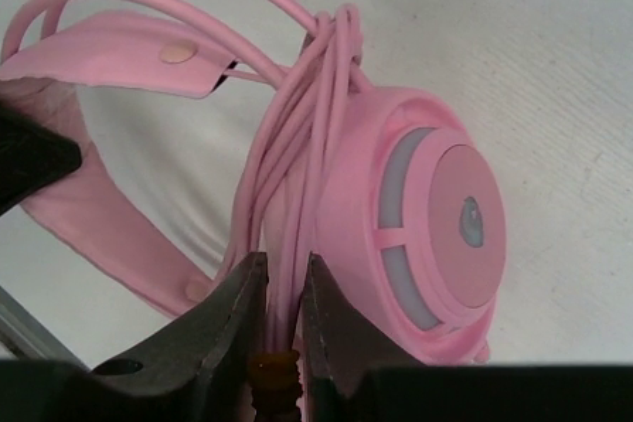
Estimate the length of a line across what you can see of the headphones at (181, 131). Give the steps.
True size ~ 20.0 cm
Edge pixels: (0, 66), (504, 248)
Size in pixels = sqrt((504 - 0)**2 + (248 - 66)**2) = 536 px
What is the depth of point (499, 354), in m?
0.29
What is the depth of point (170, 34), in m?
0.19
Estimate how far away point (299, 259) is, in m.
0.14
